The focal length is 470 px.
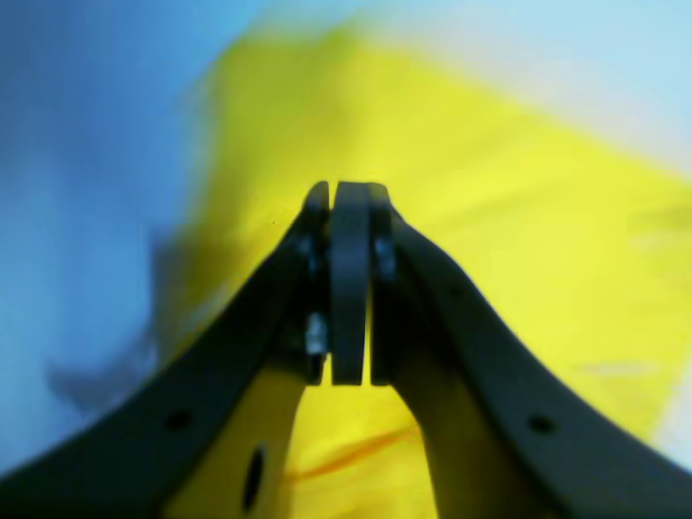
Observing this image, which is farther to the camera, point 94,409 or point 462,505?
point 94,409

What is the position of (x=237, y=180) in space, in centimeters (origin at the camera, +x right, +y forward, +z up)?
(-5.0, 21.7, 3.7)

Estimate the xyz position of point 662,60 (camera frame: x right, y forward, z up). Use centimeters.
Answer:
(14.3, 20.4, 9.0)

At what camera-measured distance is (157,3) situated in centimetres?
21.5

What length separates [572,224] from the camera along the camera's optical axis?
21.1 centimetres

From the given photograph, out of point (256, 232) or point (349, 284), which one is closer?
point (349, 284)

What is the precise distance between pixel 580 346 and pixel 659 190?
0.263ft

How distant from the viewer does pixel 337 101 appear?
0.700 ft

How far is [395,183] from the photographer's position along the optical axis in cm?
21.3

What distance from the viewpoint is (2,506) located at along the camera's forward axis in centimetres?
4.5

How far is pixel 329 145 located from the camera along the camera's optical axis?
0.21 m

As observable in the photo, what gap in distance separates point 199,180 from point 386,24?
0.11 m

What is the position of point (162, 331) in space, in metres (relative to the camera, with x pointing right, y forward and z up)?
(-0.087, 0.222, -0.034)

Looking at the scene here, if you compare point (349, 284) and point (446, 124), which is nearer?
point (349, 284)

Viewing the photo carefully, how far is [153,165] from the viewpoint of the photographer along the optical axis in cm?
21.9

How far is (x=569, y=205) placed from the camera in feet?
0.69

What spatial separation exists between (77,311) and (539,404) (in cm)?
22.5

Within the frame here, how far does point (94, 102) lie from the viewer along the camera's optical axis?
0.716ft

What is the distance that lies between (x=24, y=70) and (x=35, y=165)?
0.04 meters

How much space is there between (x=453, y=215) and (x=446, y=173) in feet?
0.07
